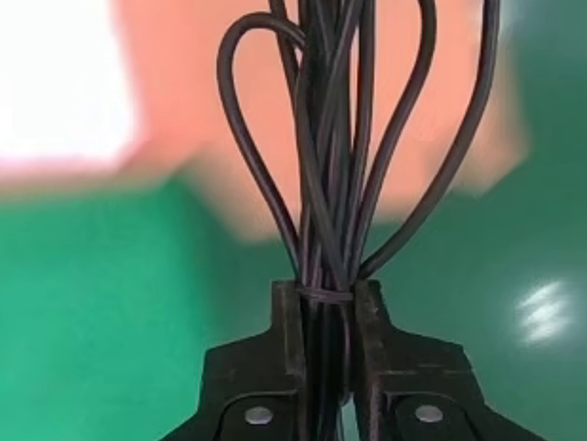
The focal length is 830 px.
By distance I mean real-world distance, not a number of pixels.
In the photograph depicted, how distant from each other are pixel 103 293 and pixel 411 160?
19.6cm

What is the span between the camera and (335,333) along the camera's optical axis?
0.15 m

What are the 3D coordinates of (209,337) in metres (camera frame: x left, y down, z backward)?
(0.047, 0.066, -0.458)

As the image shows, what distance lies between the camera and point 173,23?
41.2cm

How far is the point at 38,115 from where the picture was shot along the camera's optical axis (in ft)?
1.36

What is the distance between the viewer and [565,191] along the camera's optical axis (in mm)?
610

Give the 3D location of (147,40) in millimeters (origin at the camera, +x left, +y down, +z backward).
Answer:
(73, -88, -419)

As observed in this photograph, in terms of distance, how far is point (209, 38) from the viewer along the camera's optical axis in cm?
42.0

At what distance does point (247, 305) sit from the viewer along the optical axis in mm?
477

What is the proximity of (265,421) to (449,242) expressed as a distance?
1.509ft

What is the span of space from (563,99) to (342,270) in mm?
527

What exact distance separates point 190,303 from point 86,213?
0.07 meters

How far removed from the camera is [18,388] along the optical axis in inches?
15.39

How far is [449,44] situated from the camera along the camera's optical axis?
0.52 metres

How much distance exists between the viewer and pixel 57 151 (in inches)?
16.46

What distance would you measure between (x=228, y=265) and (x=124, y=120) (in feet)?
0.33

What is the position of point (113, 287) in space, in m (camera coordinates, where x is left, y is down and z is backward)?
(0.095, 0.036, -0.431)

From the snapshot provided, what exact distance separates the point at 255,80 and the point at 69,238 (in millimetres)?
128
